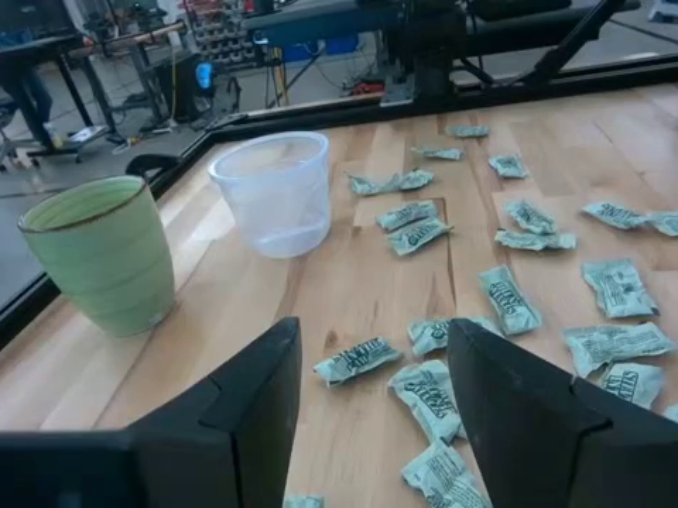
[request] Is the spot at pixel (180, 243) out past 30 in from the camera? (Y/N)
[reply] N
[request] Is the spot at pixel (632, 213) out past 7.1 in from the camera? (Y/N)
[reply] Y
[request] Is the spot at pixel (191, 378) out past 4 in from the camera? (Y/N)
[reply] Y
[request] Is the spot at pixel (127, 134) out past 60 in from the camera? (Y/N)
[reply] Y
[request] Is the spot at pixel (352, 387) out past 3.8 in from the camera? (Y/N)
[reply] Y
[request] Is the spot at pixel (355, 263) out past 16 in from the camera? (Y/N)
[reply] N
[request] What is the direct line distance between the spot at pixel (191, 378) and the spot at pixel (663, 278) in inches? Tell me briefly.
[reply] The distance is about 10.5 in.
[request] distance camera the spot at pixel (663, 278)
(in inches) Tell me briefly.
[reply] Roughly 9.7 in from the viewpoint.
